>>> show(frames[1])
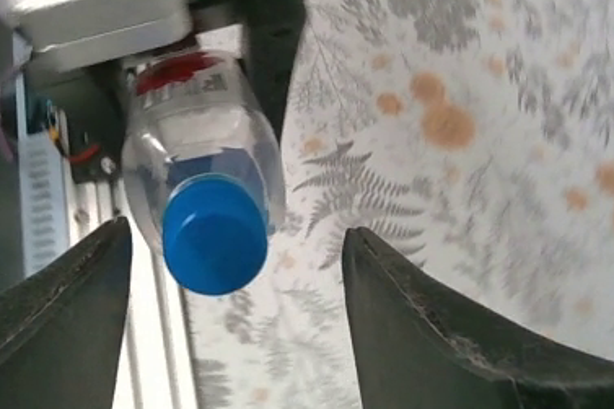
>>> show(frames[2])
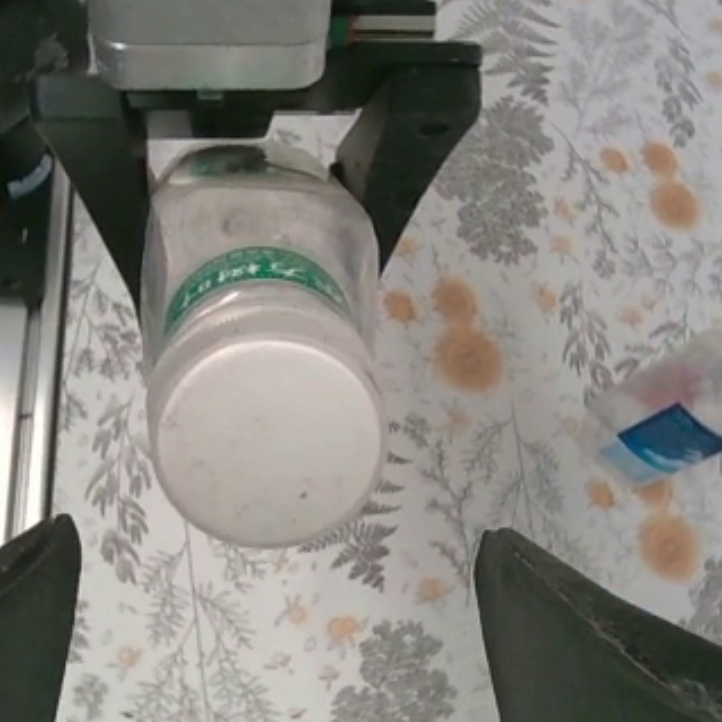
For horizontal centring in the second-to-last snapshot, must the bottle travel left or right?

right

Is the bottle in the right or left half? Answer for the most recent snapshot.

right

